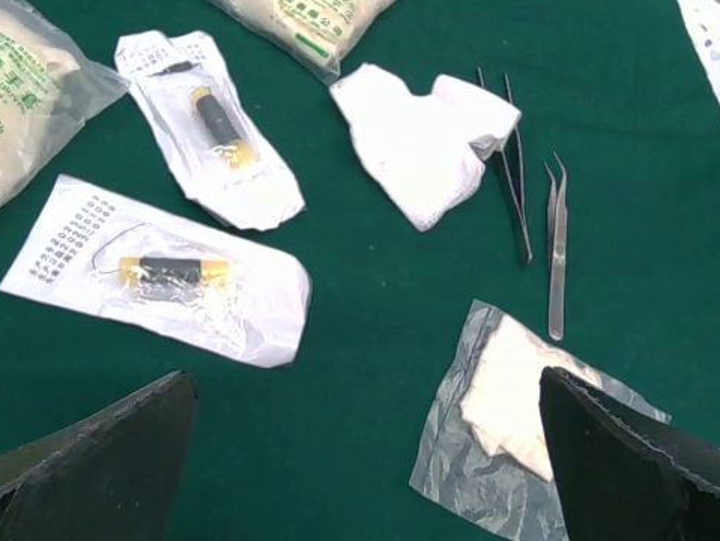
Q1. Give me the depth of the point at 400,155. (in m) Round it.
A1. 0.31

Q2. Give the depth of the point at 290,250 relative to the camera. (in m) Round it.
A2. 0.28

Q3. Distance of the point at 15,386 from the lens? (in m) Round it.
A3. 0.21

Q4. Who's closer to the camera, the point at 335,77 or the point at 543,111?
A4. point at 335,77

Q5. How far back from the lens is the point at 384,21? (in m) Round it.
A5. 0.36

Q6. how far away is the point at 142,322 from the camera in this shot
(in m) Round it.
A6. 0.24

